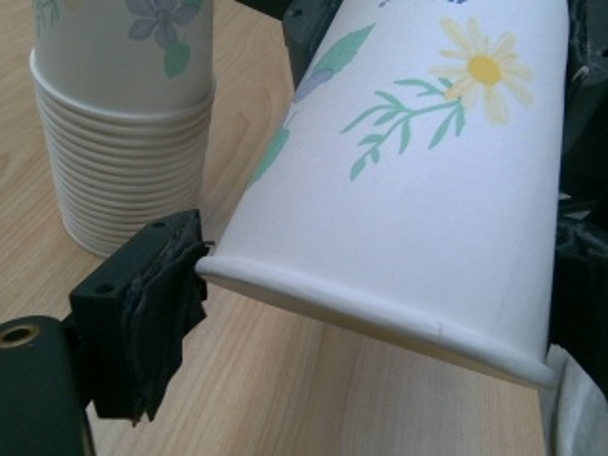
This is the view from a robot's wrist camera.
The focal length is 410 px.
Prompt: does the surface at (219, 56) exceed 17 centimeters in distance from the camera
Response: yes

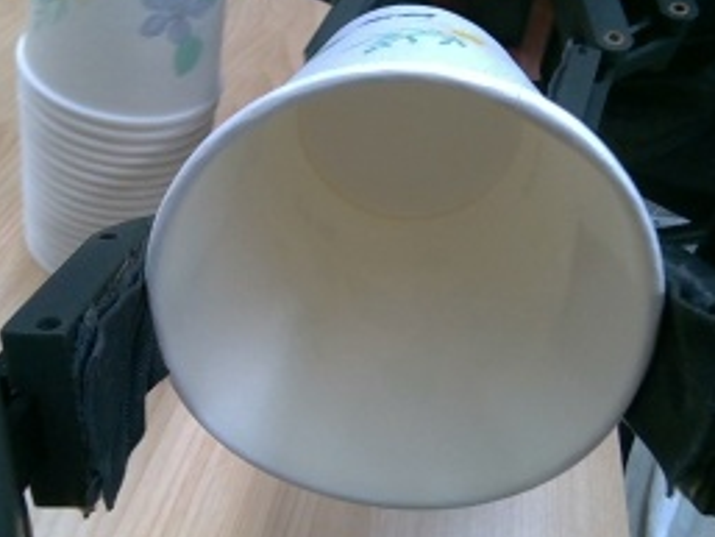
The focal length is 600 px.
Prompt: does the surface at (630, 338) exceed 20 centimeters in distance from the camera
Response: no

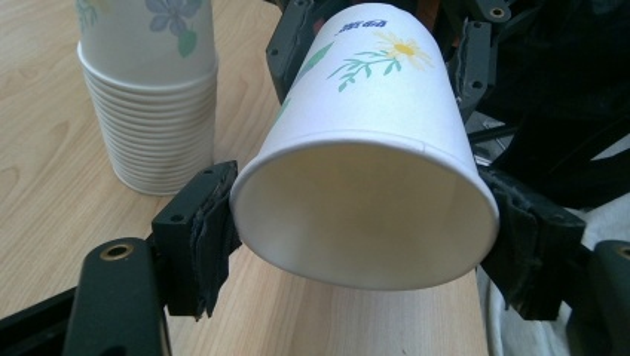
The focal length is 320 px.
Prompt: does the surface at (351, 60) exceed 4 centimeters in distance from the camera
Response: yes

